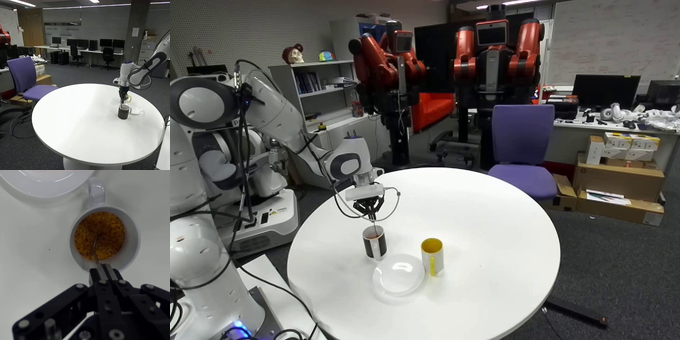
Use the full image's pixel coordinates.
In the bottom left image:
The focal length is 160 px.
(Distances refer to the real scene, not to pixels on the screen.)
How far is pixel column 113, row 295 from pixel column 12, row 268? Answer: 26.2 cm
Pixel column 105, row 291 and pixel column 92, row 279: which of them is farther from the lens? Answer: pixel column 92, row 279
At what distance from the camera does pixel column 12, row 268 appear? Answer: 30.9 cm
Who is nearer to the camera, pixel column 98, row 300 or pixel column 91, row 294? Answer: pixel column 98, row 300
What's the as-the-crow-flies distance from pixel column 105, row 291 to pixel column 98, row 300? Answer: 1.4 cm
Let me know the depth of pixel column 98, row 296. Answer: 10.3 cm
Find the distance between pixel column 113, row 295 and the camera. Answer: 10.3 cm
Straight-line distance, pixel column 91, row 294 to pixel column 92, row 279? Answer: 1.7 cm
